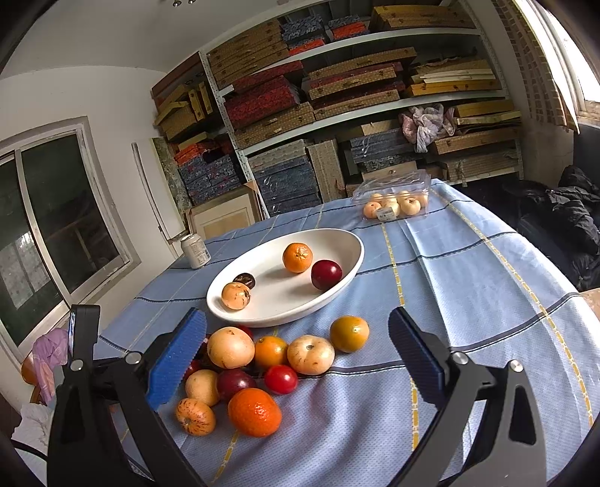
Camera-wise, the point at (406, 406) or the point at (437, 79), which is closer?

Should be the point at (406, 406).

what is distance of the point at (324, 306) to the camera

The depth is 29.2 centimetres.

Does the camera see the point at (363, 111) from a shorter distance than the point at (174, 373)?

Nope

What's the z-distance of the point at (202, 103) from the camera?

The camera is 139.9 centimetres from the point at (202, 103).

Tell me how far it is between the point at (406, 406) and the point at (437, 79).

That's roughly 148.8 centimetres.

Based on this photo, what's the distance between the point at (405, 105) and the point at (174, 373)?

Just about 147.8 centimetres.

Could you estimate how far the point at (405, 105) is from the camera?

It's 104.9 centimetres away.

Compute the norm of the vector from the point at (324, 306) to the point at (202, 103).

I'd say 177.1 centimetres.

